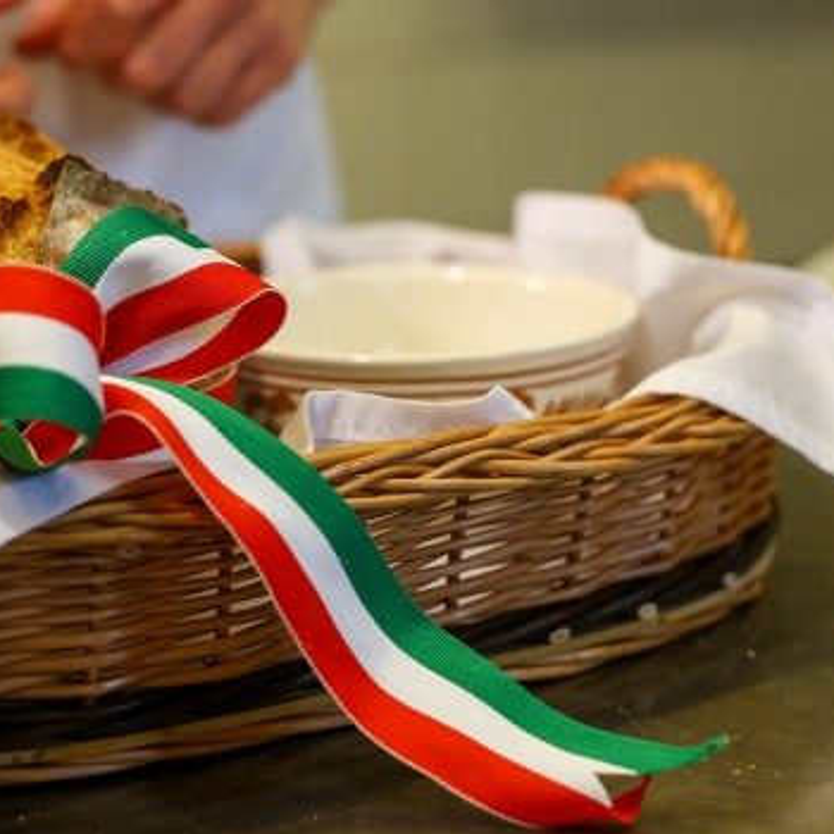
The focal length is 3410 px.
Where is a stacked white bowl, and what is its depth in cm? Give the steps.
Pixel: (444, 337)
Edges: (244, 361), (635, 322)
Size in the image = sqrt((635 - 244)^2 + (361 - 322)^2) = 393 px
Actual size: about 16.0 cm
Distance = focal length * actual size / size in the image = 3410 * 16.0 / 393 = 138.8 cm
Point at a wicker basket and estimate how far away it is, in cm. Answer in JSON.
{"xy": [208, 627], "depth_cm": 113.2}
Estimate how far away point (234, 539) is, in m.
1.110
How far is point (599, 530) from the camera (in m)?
1.219
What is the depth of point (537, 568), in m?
1.204
